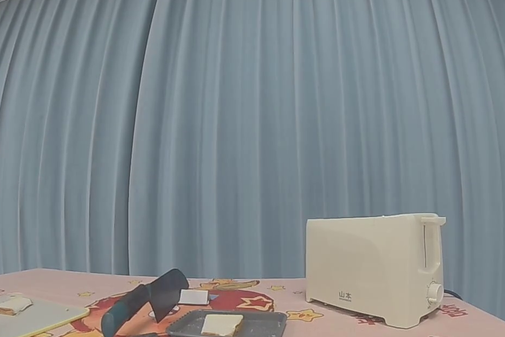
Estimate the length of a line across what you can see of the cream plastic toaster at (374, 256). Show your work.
True span ≈ 14.8 cm
Edge pixels: (374, 316), (375, 216)
Span in the image = √((375 - 374)² + (316 - 216)²) = 100 px
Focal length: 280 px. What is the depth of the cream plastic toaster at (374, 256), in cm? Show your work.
Distance from the camera = focal length × true span / span in the image = 280 × 14.8 / 100 = 41.4 cm
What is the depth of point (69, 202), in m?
1.287
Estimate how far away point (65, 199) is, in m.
1.279
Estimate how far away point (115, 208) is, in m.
1.238
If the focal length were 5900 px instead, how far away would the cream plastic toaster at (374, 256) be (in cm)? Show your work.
Distance from the camera = focal length × true span / span in the image = 5900 × 14.8 / 100 = 873.2 cm
